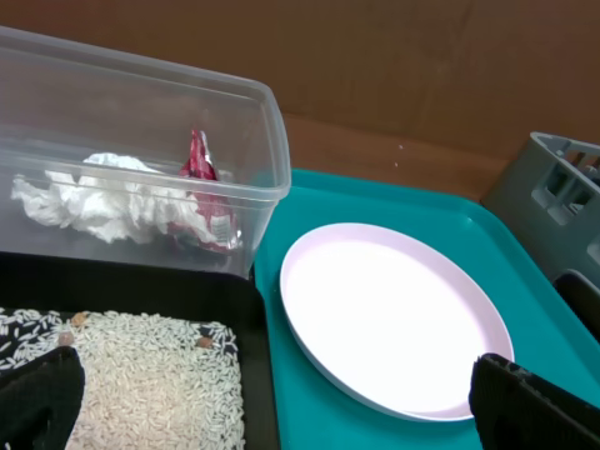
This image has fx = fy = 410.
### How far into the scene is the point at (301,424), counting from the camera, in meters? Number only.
0.245

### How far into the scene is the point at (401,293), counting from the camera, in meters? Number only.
0.345

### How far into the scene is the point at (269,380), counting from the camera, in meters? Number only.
0.228

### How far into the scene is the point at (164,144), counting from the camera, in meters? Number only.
0.394

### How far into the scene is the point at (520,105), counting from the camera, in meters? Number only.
0.656

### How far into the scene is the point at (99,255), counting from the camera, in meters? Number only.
0.272

